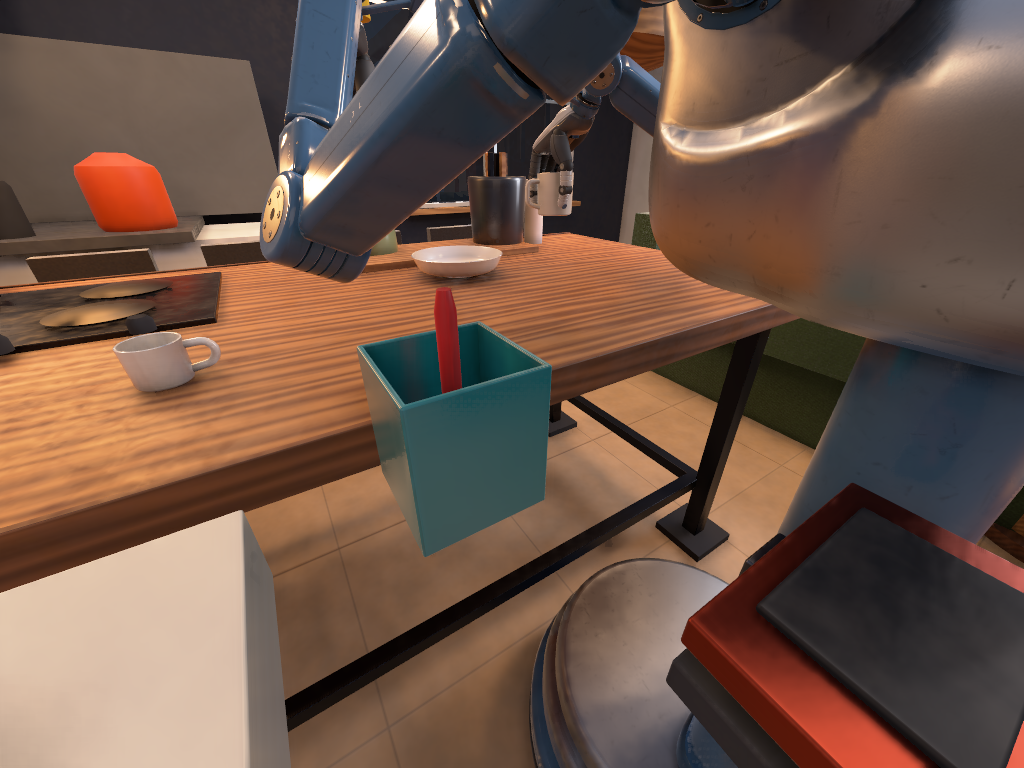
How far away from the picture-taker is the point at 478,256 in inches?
44.55

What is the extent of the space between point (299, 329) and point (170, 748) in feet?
2.149

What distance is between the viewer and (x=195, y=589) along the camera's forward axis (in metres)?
0.197

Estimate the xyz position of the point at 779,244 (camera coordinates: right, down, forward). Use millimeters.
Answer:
(204, -106, 297)

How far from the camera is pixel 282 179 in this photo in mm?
465

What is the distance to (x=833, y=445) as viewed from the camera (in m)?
0.347

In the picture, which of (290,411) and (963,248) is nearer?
(963,248)

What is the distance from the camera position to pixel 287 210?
1.455 feet

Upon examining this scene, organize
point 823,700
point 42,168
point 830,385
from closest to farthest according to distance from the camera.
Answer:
point 823,700
point 830,385
point 42,168

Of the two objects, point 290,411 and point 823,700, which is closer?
point 823,700

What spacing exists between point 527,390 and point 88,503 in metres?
0.383

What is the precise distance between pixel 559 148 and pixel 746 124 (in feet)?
2.144

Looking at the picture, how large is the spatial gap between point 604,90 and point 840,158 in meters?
0.706

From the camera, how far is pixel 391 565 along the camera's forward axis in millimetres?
1329

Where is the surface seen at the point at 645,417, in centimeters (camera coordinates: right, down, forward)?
(72.5, 18.2, 212.1)

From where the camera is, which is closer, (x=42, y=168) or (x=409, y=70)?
(x=409, y=70)

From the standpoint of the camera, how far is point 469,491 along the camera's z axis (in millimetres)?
282

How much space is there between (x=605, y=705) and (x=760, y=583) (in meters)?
0.727

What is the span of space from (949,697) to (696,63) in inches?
17.28

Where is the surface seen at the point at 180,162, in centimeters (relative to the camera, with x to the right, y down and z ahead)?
(-181.1, -121.0, 213.3)

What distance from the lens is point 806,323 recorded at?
165.4cm

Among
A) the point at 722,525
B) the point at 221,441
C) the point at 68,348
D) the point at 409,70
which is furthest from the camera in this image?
the point at 722,525

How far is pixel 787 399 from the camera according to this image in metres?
1.920
